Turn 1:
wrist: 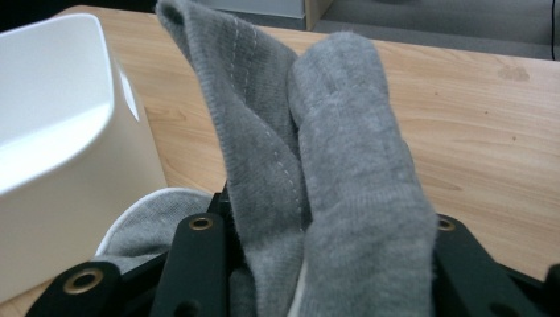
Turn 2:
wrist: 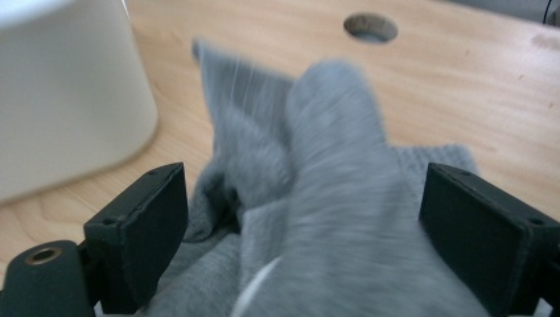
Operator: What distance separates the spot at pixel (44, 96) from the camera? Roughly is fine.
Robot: About 5 in.
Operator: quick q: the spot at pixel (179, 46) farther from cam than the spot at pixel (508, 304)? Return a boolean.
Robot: True
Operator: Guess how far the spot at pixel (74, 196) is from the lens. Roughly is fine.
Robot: About 6 in.
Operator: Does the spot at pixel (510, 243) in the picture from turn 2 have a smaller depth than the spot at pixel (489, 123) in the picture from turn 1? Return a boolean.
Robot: True
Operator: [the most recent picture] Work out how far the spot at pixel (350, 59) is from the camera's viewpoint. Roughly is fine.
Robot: About 9 in.
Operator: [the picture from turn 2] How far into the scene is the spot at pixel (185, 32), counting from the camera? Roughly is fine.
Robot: About 10 in.
